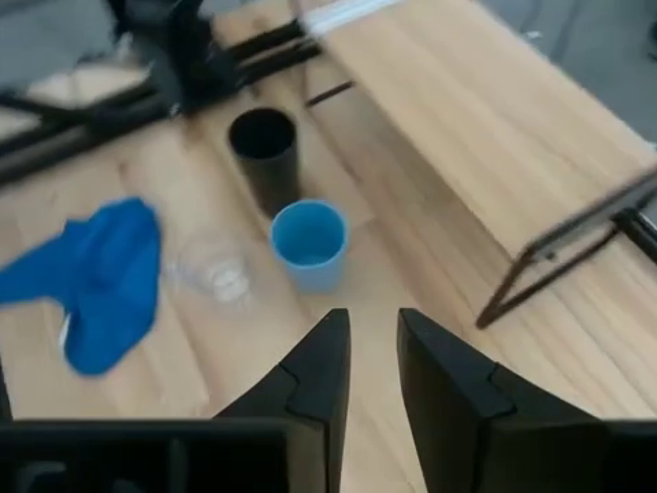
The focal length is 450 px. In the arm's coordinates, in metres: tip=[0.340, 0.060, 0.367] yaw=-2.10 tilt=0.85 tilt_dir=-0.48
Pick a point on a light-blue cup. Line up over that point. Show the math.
Light-blue cup: at (308, 238)
Spot straight below the gripper: (370, 446)
Error right in the image ~ -0.066 m
Error up in the image ~ 0.215 m
Image right, in the arm's axes = (cos(yaw), sin(yaw)) = (cos(-2.10), sin(-2.10)) = (-0.505, -0.863)
Image up, in the arm's axes = (-sin(yaw), cos(yaw)) = (0.863, -0.505)
Move = error right * image right + error up * image up = -0.066 * (-0.505, -0.863) + 0.215 * (0.863, -0.505) = (0.219, -0.052) m
Goal = tip + move = (0.340, 0.060) + (0.219, -0.052) = (0.559, 0.008) m
Length of the move = sqrt(0.219**2 + (-0.052)**2) = 0.225 m
Lined up before the move (within 0.02 m)? 0.225 >= 0.02, so no
